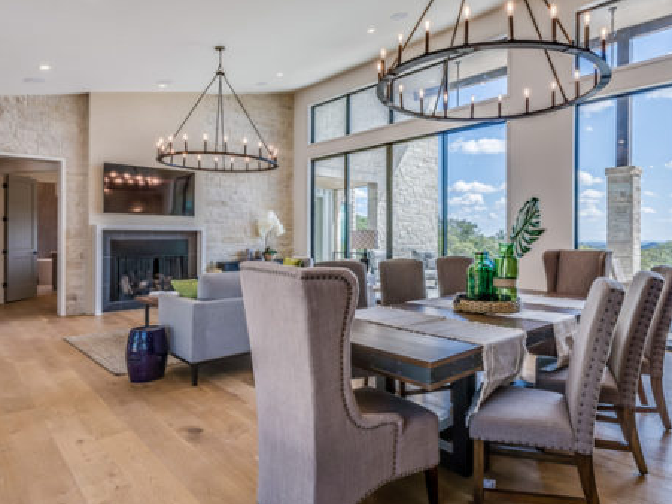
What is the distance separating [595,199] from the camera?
15.6 ft

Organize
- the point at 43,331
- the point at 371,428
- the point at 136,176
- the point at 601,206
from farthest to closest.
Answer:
the point at 136,176 > the point at 43,331 > the point at 601,206 > the point at 371,428

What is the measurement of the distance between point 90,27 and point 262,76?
302 centimetres

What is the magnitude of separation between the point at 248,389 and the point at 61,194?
5.26 m

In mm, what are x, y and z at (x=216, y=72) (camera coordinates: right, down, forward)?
(-1592, -2455, 6546)

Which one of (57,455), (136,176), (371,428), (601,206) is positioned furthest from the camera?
(136,176)

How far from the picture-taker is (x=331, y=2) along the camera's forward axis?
4.86m

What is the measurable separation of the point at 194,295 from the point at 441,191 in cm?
374

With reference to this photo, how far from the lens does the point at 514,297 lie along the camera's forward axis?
2662mm

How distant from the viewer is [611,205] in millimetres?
4609

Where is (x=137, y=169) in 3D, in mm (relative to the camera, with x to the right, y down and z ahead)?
(-3068, -1298, 7666)

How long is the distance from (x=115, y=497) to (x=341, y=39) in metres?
5.61

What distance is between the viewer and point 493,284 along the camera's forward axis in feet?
8.56

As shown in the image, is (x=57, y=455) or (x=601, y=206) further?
(x=601, y=206)

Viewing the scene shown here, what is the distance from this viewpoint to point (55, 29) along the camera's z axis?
15.3 feet

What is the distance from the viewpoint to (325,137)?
8506 millimetres

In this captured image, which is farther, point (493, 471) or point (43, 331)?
point (43, 331)

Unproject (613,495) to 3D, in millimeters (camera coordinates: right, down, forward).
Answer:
(1245, 1095, 1910)

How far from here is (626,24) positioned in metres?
4.55

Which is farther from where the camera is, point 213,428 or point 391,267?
point 391,267

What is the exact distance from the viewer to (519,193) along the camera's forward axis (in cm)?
537

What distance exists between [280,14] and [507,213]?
11.3 feet

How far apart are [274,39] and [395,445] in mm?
5340
